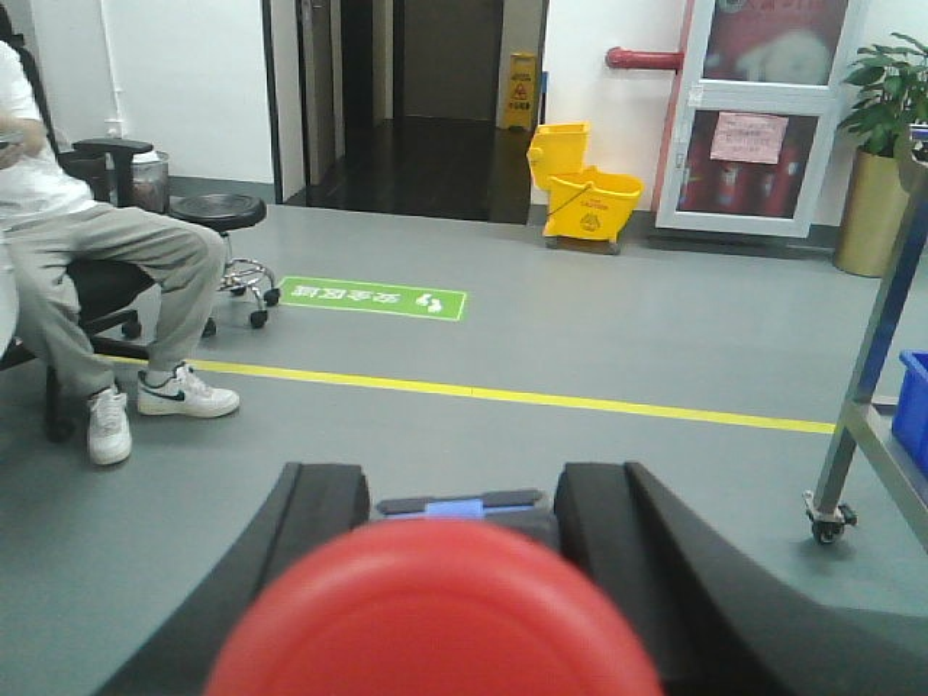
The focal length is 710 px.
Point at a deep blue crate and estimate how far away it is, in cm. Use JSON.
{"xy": [909, 421], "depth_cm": 133.1}
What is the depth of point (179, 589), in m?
1.458
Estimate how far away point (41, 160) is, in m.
1.899
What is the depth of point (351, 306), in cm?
271.1
